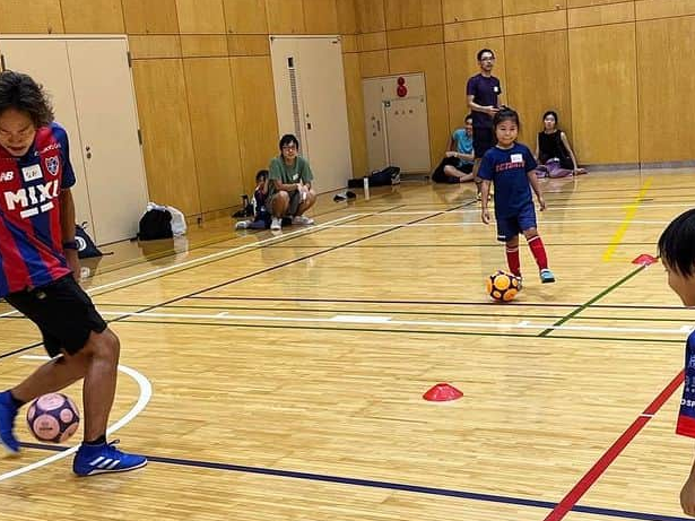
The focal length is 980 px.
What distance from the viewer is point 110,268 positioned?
11.5m

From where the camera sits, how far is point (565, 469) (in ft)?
13.7

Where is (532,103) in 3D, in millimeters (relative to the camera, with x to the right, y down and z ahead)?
(3253, -2751, 17214)

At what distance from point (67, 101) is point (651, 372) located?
9800 millimetres

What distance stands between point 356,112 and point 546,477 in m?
15.4

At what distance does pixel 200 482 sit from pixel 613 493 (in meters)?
1.85

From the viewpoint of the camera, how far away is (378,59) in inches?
740

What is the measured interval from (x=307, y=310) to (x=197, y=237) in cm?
591

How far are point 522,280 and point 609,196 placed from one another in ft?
19.3

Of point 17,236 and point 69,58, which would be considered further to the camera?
point 69,58

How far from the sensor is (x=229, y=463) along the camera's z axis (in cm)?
468

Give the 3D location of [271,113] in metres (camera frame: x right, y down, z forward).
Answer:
(-1.28, -2.48, 16.71)

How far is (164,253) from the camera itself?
12310 millimetres

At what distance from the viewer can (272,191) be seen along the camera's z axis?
13.5 metres

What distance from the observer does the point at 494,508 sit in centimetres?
386

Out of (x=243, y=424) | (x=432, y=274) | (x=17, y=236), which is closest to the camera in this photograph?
(x=17, y=236)

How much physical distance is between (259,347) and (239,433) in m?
1.83

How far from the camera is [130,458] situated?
4770 mm

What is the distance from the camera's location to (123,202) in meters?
14.0

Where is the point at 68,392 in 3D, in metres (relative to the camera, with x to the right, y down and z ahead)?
(-1.79, 0.85, 6.32)

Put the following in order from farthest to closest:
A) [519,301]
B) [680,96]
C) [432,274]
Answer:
[680,96] > [432,274] > [519,301]

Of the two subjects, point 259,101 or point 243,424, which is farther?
point 259,101

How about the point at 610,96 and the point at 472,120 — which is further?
the point at 610,96
